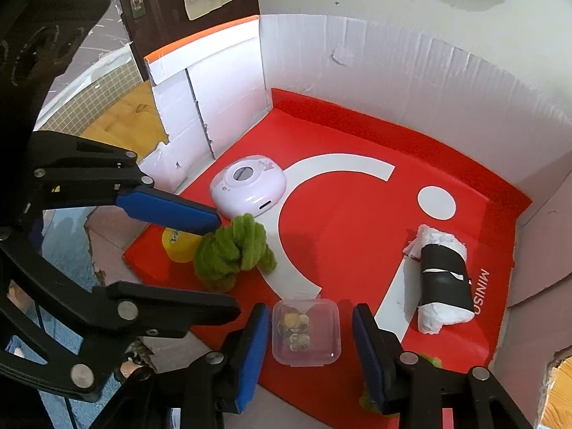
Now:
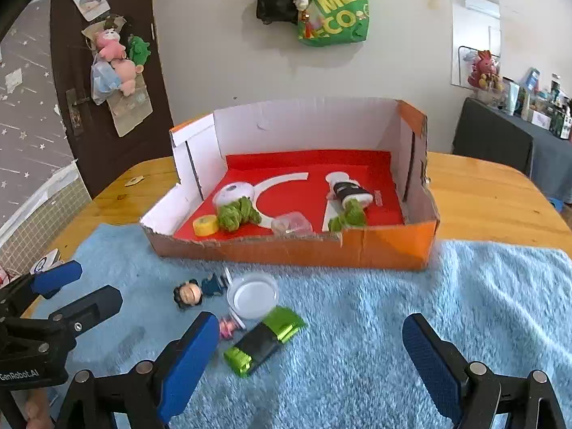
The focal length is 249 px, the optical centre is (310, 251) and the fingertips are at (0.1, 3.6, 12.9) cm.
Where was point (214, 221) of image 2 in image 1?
[193, 244]
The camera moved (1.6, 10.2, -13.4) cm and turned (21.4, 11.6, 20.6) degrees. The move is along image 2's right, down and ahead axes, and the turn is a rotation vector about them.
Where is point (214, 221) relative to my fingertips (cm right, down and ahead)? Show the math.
Match in image 1: (193, 244)
Lens distortion: small
Without the rotation = (193, 244) rotated by (-21.4, -11.6, -20.6) degrees = (133, 409)
Disparity in y = 409 − 221 = 188 px
Pixels from centre = 409 − 251 = 158 px
Depth = (focal length × move down − pixels from centre × move ahead) ÷ disparity = (249 × 10.2 − 158 × (-13.4)) ÷ 188 = (2539.8 − (-2117.2)) ÷ 188 = 4657 ÷ 188 = 24.8 cm
Right of the camera ≈ -10.1 cm
Down from the camera ≈ -3.2 cm
From the fingertips = (right, down, depth) − fingertips = (-10.1, -3.2, 24.8) − (0.1, 3.6, 12.9) = (-10.2, -6.8, 11.9) cm
Between the fingers? no
